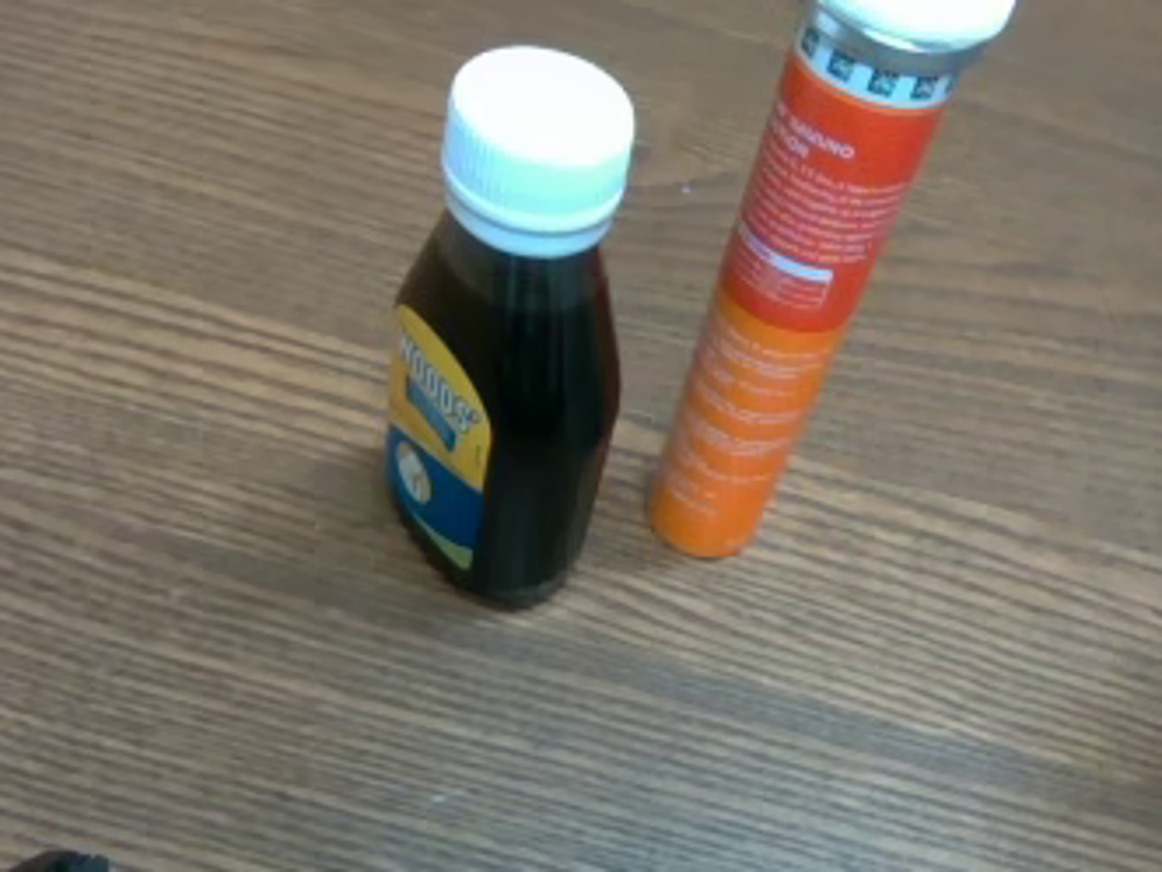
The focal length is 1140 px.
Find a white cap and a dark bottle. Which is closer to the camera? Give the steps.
White cap: pixel (537, 141), depth ≈ 17.2 cm
Dark bottle: pixel (505, 355), depth ≈ 19.9 cm
Compare the depths: 17.2 < 19.9
Answer: white cap
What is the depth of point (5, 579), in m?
0.231
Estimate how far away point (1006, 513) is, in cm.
30.3
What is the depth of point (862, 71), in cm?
17.3
